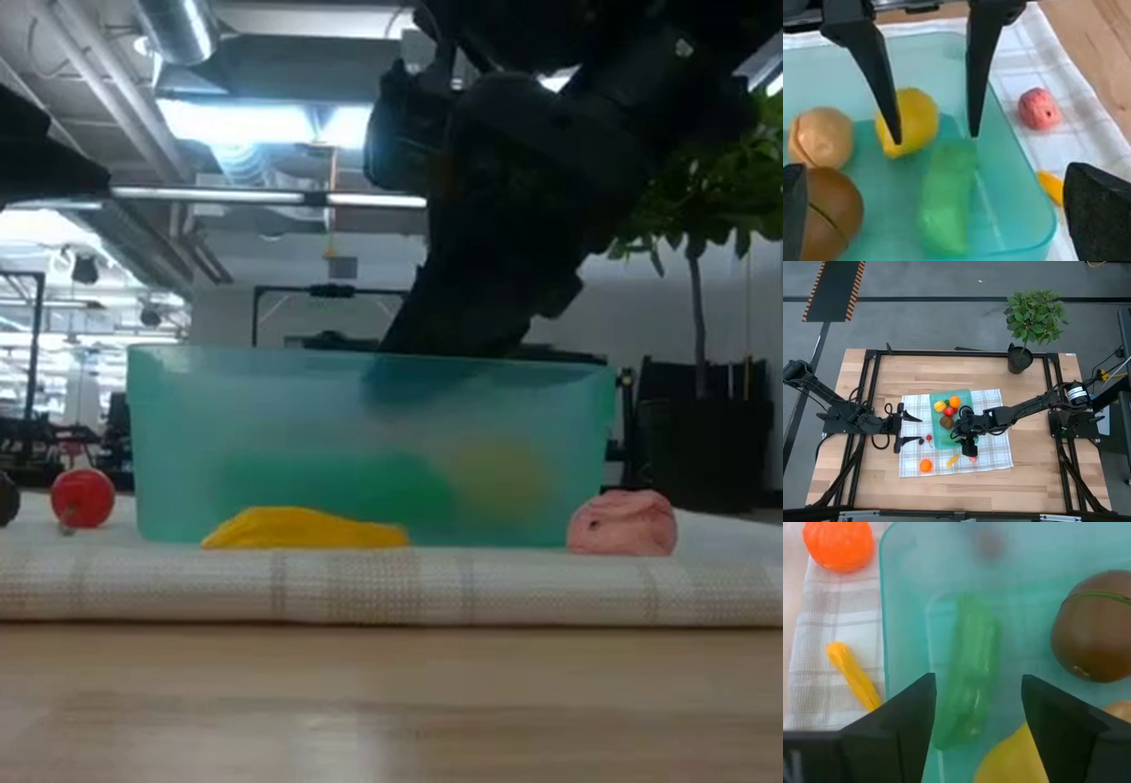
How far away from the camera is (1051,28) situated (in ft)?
1.515

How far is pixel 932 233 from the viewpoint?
271 millimetres

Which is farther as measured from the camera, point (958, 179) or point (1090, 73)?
point (1090, 73)

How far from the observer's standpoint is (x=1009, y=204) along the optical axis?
11.11 inches

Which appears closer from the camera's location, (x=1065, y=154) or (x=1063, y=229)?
(x=1063, y=229)

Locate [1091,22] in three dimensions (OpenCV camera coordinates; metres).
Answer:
(0.137, -0.112, 0.509)

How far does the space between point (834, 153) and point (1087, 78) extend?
9.35 inches

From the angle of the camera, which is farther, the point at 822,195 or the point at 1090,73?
the point at 1090,73

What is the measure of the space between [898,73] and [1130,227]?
0.929 feet

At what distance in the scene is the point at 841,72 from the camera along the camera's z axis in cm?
34.5

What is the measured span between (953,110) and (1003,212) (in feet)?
0.318

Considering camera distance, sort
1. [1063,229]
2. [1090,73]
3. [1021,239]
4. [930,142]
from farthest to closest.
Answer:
[1090,73], [930,142], [1063,229], [1021,239]

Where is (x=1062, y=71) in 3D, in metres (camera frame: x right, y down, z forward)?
(0.088, -0.051, 0.419)

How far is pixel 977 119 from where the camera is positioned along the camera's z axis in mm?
276

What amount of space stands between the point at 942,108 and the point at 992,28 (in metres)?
0.110

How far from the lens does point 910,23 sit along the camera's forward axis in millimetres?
493

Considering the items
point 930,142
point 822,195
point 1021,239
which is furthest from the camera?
point 930,142

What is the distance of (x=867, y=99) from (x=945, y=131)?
0.212 feet

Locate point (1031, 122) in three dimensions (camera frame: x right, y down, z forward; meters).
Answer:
(0.054, -0.006, 0.365)

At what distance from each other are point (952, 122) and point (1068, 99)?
0.100 m

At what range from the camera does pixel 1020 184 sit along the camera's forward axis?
0.259m

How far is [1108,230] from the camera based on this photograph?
0.089m

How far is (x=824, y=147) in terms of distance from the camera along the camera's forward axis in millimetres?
298
